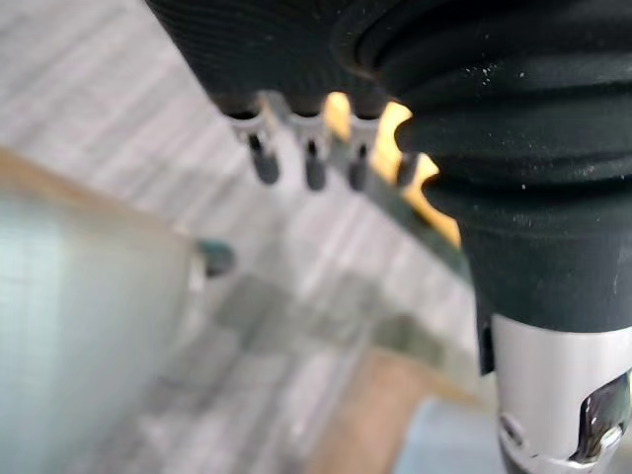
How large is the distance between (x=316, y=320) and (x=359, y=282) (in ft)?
0.412

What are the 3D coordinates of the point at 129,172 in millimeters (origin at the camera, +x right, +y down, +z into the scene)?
(-311, -120, 474)

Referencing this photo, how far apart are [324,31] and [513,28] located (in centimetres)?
3.9

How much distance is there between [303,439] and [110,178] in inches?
20.92

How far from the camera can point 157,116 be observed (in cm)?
50.3

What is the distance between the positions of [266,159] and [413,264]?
60.0 centimetres

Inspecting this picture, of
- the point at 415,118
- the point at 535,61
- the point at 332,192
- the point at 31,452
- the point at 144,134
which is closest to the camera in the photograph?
the point at 535,61

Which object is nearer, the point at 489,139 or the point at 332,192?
the point at 489,139

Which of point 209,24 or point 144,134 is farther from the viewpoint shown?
point 144,134

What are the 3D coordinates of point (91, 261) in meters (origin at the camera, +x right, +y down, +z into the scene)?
(-0.091, 0.005, 0.116)

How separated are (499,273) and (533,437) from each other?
0.178 ft

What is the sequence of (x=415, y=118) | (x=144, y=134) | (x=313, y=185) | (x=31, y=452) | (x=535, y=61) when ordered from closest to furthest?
1. (x=535, y=61)
2. (x=415, y=118)
3. (x=31, y=452)
4. (x=313, y=185)
5. (x=144, y=134)

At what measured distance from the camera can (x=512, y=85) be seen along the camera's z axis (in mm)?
46

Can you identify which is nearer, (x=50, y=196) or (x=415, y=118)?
(x=415, y=118)

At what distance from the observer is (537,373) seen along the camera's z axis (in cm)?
7.2

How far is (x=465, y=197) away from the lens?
0.203ft

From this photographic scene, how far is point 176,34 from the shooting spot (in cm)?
7.2

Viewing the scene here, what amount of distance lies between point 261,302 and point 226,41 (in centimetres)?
48.0

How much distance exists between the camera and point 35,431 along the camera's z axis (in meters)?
0.099

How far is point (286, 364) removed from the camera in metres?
0.521

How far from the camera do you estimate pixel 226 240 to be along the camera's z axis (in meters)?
0.516

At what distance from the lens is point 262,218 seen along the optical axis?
1.812 feet

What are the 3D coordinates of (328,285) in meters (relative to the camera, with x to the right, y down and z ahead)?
(0.005, 0.076, 0.591)
